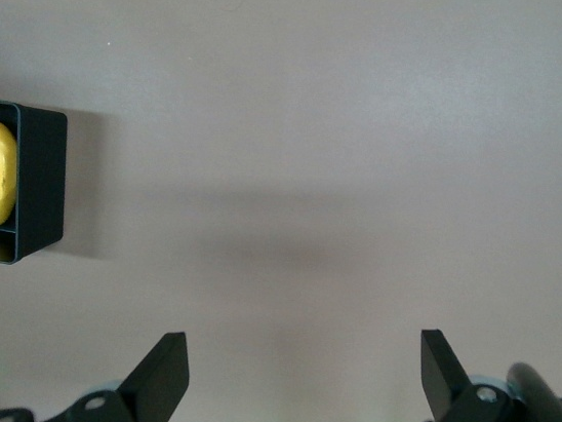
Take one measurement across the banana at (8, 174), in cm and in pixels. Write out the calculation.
Actual size ~ 13.1 cm
Opposite edges: (8, 129), (8, 217)
Apparent size = 217 - 129 = 88 px
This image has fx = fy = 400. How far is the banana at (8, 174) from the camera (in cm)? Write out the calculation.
Distance = focal length * actual size / apparent size = 400 * 13.1 / 88 = 59.5 cm
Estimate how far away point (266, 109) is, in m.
0.63
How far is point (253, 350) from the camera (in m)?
0.69
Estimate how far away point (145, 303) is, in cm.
69.9
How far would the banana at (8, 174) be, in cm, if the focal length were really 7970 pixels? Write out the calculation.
Distance = focal length * actual size / apparent size = 7970 * 13.1 / 88 = 1186.4 cm
